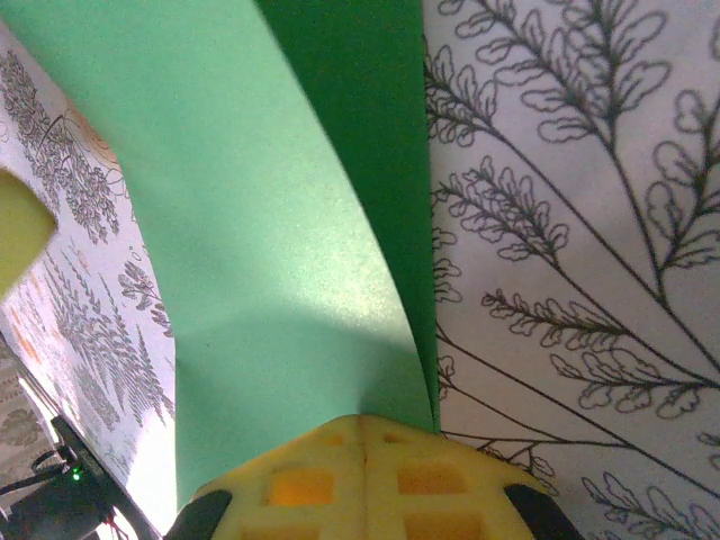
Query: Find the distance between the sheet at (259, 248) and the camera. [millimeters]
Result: Approx. 93 mm
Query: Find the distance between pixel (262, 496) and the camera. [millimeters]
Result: Approx. 62 mm
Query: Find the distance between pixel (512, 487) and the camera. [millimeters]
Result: Approx. 62 mm
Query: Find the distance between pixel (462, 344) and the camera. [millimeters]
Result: Approx. 67 mm
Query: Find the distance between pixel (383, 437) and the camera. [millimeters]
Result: Approx. 79 mm
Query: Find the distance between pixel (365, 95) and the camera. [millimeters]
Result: Approx. 61 mm
